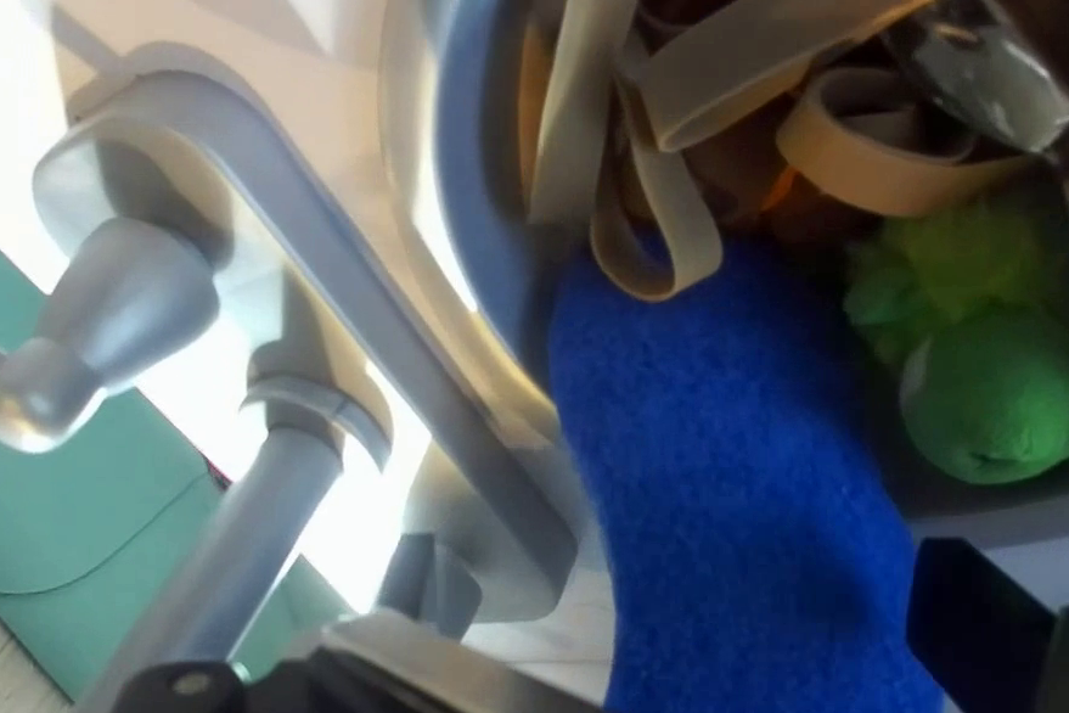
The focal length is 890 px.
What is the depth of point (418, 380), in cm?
19.1
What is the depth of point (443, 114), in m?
0.157
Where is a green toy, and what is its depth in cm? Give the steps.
Location: (967, 275)
Edges: (949, 211), (1006, 482)
Size in the image = √((1006 − 949)² + (482 − 211)²) = 277 px
Physical size ≈ 5.1 cm
Distance = focal length × physical size ÷ size in the image = 890 × 5.1 ÷ 277 = 16.4 cm
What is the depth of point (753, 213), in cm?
17.5
